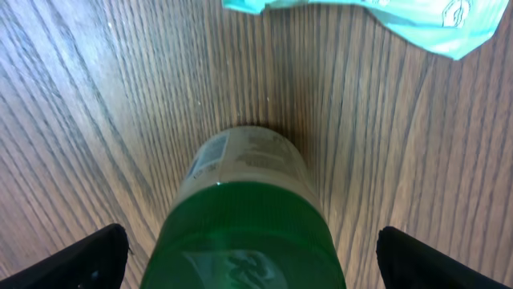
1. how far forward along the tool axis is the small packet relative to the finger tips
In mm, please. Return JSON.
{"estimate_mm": 66}
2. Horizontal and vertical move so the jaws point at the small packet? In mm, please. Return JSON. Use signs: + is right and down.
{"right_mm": 94, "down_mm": -71}
